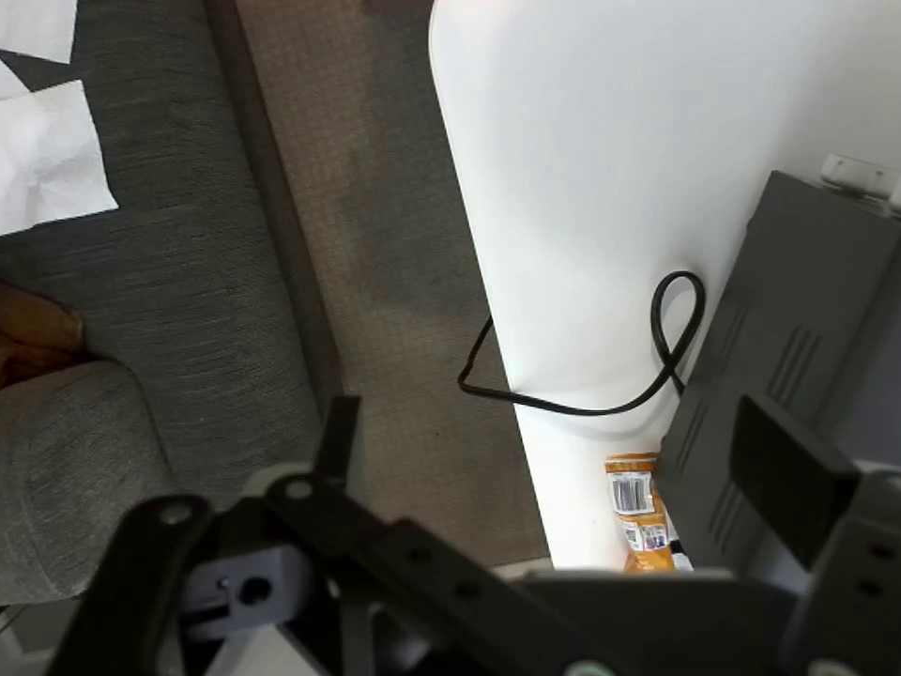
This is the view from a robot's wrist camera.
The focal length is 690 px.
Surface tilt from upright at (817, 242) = 1 deg
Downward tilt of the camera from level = 74 deg
